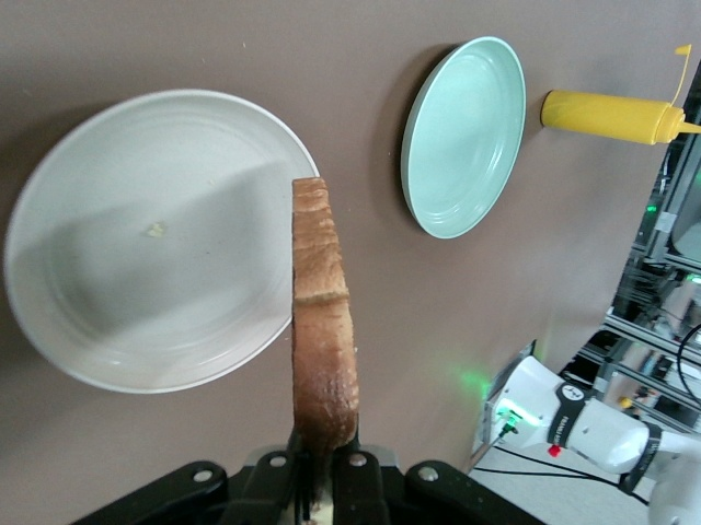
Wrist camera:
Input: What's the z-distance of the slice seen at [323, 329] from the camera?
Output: Around 12.1 cm.
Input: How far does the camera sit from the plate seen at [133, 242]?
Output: 25.3 cm, roughly.
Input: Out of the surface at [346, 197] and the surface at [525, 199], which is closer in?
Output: The surface at [346, 197].
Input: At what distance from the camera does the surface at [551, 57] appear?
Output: Close to 52.8 cm.
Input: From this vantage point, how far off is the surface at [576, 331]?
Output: About 119.8 cm from the camera.
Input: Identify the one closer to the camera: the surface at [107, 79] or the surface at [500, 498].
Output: Looks like the surface at [500, 498].
